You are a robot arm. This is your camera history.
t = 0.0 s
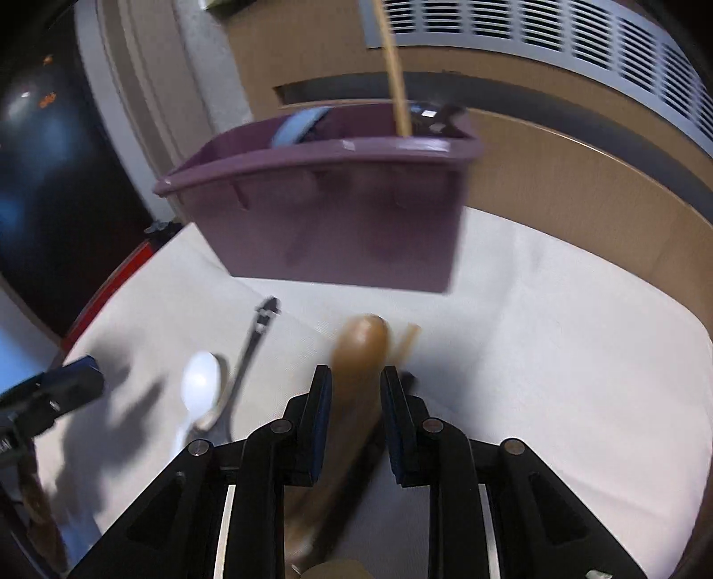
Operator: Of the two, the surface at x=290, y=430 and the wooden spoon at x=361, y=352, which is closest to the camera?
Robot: the surface at x=290, y=430
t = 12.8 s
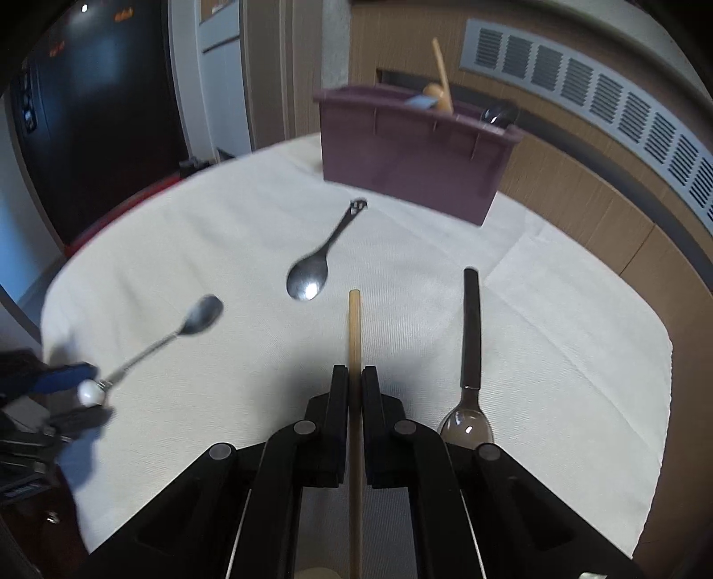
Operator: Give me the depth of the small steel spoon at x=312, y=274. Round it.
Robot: about 19 cm
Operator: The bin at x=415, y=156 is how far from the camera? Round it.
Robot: about 22 cm
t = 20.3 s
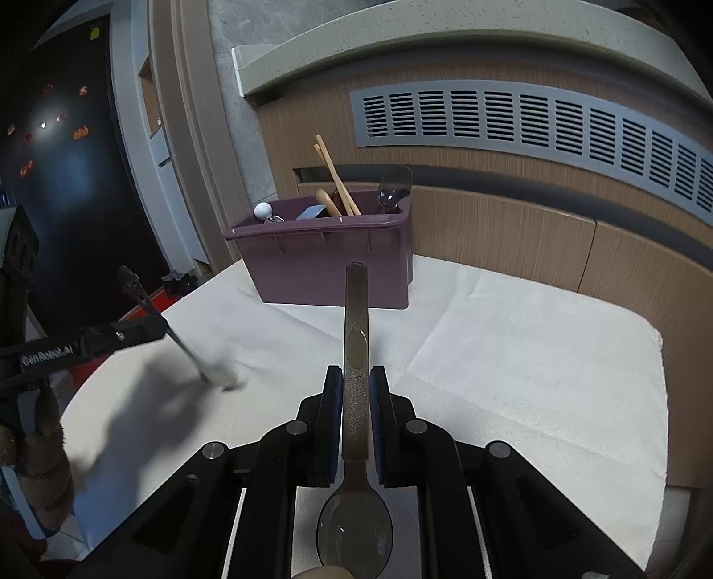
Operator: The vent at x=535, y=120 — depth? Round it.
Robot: about 18 cm
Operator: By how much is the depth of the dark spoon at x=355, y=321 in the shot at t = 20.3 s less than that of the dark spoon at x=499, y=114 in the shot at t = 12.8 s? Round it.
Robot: 6 cm
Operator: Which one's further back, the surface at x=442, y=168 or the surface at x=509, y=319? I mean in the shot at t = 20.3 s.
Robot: the surface at x=442, y=168
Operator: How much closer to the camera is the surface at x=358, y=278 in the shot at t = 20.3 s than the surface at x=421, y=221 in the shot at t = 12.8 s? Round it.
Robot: 10 cm
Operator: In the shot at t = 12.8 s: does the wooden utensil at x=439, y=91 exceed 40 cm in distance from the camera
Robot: nope
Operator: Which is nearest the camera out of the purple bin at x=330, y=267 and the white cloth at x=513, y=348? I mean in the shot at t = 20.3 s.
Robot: the white cloth
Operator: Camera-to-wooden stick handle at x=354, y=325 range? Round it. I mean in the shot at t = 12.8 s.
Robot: about 17 cm
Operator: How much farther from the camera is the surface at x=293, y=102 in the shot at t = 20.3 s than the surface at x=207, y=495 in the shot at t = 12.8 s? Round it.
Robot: 28 cm
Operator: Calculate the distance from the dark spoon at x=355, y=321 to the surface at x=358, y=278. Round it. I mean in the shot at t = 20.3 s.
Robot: about 3 cm
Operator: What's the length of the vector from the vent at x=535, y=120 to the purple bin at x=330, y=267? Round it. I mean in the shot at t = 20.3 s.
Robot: about 26 cm
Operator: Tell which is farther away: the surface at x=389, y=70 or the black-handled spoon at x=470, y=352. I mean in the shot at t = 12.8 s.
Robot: the surface at x=389, y=70
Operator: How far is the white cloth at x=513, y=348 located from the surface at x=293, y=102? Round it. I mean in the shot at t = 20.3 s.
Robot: about 43 cm
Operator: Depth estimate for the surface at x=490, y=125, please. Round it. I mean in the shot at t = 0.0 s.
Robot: about 17 cm
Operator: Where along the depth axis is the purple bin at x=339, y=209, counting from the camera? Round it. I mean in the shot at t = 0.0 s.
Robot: about 14 cm
